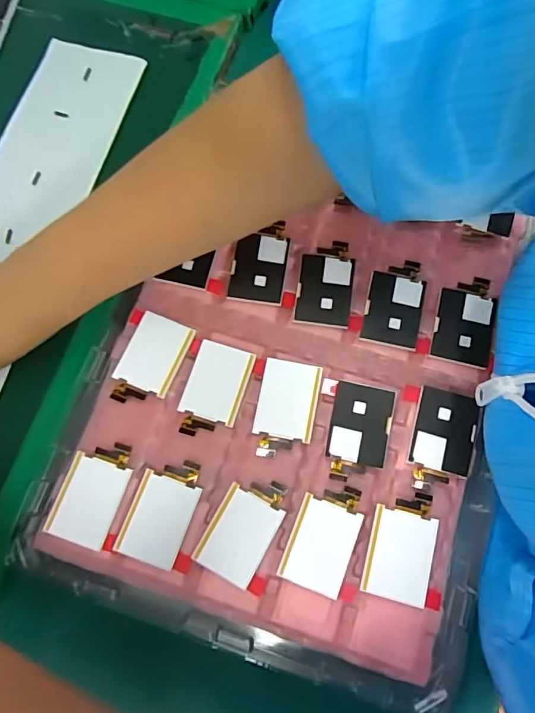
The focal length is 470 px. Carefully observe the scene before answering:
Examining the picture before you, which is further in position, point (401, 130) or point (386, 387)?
point (386, 387)

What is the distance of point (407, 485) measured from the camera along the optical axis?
265 mm

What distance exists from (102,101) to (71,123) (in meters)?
0.030

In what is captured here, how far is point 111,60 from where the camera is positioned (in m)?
0.366

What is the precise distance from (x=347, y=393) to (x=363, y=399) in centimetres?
1.0

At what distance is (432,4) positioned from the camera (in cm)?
16.4

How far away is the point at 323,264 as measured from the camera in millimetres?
302

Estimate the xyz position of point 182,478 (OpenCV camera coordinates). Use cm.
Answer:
(-4.9, 7.0, 27.1)

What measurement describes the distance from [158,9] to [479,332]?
1.161 ft

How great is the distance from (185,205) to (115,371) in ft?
0.358

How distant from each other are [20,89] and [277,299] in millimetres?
267

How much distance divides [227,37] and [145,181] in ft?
0.712

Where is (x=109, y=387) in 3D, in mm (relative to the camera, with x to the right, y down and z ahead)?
(-95, 19, 285)

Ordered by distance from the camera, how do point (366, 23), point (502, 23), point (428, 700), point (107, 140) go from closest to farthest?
1. point (502, 23)
2. point (366, 23)
3. point (428, 700)
4. point (107, 140)

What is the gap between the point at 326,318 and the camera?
11.52 inches

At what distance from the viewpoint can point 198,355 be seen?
28.8 centimetres

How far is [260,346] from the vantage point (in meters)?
0.296

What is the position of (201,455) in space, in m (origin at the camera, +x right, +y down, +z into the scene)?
(-0.039, 0.059, 0.277)

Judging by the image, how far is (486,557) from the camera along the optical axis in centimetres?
26.8

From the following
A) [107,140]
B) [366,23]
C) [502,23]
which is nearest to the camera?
[502,23]

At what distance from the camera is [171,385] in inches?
11.28

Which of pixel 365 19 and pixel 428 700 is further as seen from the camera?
pixel 428 700

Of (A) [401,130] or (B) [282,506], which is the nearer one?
(A) [401,130]
